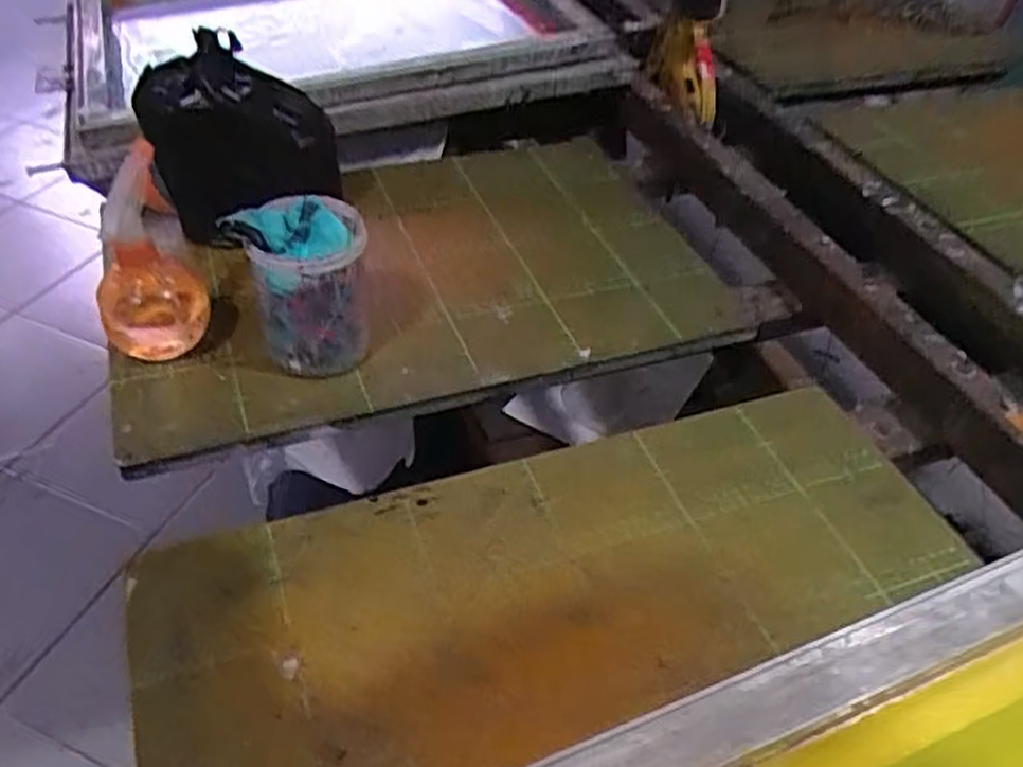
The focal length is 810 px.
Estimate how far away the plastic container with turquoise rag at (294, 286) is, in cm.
69.0
